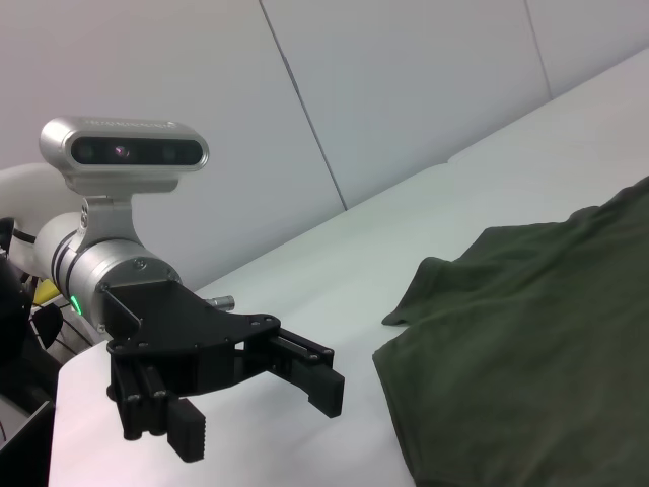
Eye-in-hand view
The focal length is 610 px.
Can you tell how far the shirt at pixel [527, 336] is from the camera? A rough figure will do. 0.43 m.
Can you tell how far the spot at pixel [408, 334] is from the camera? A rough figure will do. 0.49 m.
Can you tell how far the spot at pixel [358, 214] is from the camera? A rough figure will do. 0.85 m.
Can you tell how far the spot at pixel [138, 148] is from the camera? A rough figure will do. 0.36 m.
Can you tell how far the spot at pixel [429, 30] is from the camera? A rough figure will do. 0.89 m.
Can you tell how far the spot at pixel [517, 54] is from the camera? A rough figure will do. 0.96 m.
